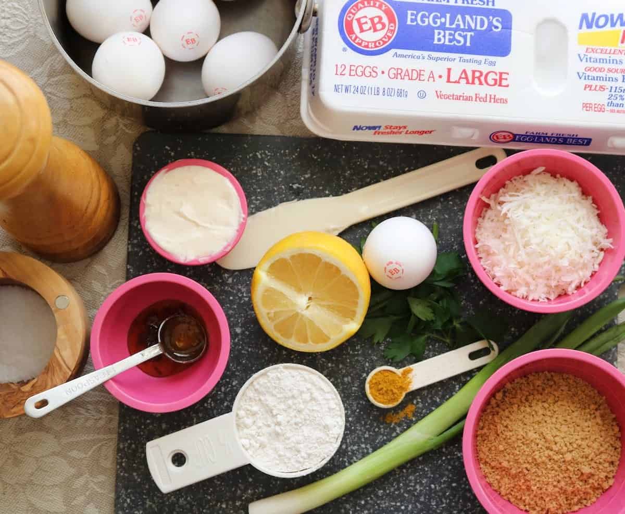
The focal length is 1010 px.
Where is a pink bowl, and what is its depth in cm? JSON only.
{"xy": [118, 347], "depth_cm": 61.4}
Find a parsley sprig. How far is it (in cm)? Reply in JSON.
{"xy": [427, 314], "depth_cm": 62.9}
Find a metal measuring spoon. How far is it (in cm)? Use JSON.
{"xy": [170, 344], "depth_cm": 62.6}
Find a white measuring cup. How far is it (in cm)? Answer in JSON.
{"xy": [216, 446], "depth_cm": 62.0}
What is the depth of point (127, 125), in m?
0.657
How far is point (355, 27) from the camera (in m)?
0.600
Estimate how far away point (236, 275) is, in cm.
64.6
